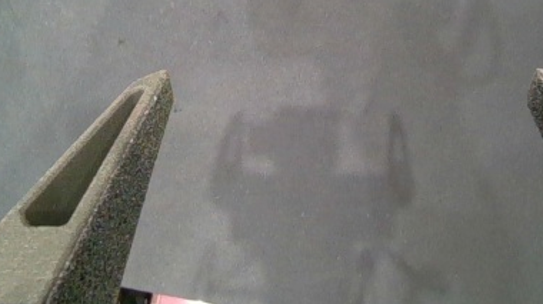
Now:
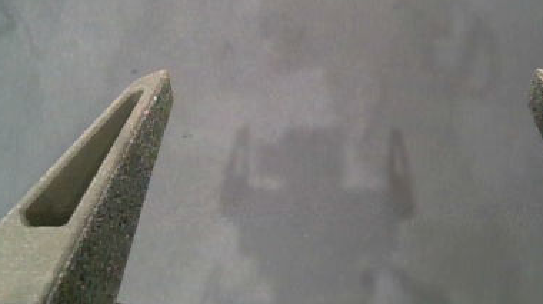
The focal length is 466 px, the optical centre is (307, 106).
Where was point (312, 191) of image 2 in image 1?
[308, 169]
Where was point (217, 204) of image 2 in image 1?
[210, 182]
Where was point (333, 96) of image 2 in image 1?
[332, 69]
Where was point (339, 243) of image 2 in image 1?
[336, 222]
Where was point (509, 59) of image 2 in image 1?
[516, 31]
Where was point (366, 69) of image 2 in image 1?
[366, 41]
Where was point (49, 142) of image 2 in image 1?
[31, 115]
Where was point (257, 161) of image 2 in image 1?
[252, 137]
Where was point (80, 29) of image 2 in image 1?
out of view
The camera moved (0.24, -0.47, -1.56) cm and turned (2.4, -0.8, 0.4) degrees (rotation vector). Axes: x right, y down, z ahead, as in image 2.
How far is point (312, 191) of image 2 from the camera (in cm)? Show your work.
Same point in image 1: (308, 169)
Lens distortion: small
Corrected for the turn = (308, 169) rotated by (-2.4, 0.8, -0.4) degrees = (315, 189)
Shift in x = 315 − 312 = 3 px, too small to triangulate
Depth ≈ 32.3 cm
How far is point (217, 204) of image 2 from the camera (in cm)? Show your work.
Same point in image 1: (210, 182)
Lens distortion: small
Corrected for the turn = (210, 182) rotated by (-2.4, 0.8, -0.4) degrees = (217, 203)
Shift in y = 203 − 204 = -1 px, too small to triangulate
Depth ≈ 32.1 cm
